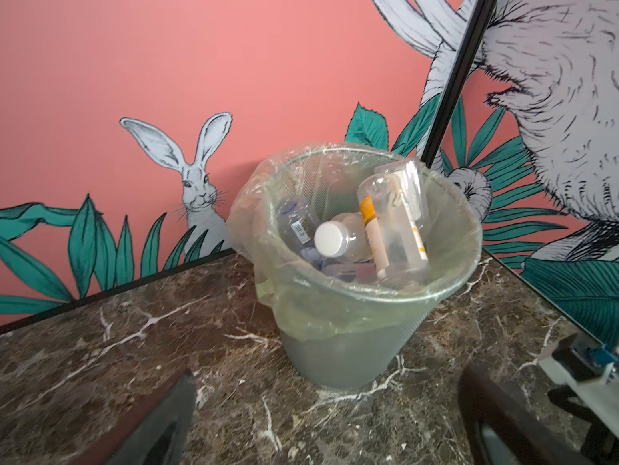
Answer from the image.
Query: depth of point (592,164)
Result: 50 centimetres
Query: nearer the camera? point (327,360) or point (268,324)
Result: Point (327,360)
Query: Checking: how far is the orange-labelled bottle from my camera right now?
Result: 30 centimetres
